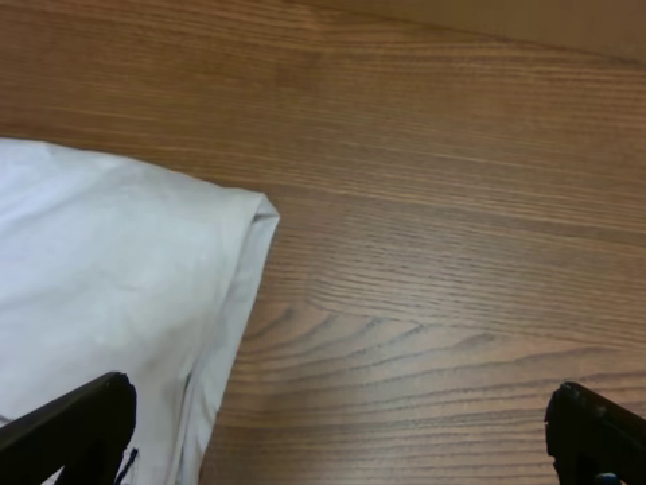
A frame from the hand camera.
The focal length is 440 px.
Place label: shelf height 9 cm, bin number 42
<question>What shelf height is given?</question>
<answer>The shelf height given is 9 cm.</answer>
<question>How far does the camera sit from point 217,434 in cm?</question>
<answer>28.8 centimeters</answer>
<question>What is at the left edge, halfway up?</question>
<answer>It is a piece of white folded fabric.</answer>
<question>Which is nearer to us in this shot, point 105,298 or point 635,306?</question>
<answer>point 105,298</answer>
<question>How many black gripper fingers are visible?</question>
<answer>Two gripper fingers</answer>
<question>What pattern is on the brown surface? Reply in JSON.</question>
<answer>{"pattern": "wood grain"}</answer>
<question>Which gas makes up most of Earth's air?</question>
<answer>Nitrogen</answer>
<question>how far away is point 564,24 from the camera in this shot
In cm, please.</question>
<answer>34.2 centimeters</answer>
<question>How far is the spot at 61,270 from me, looking through this camera in cm?</question>
<answer>26.6 centimeters</answer>
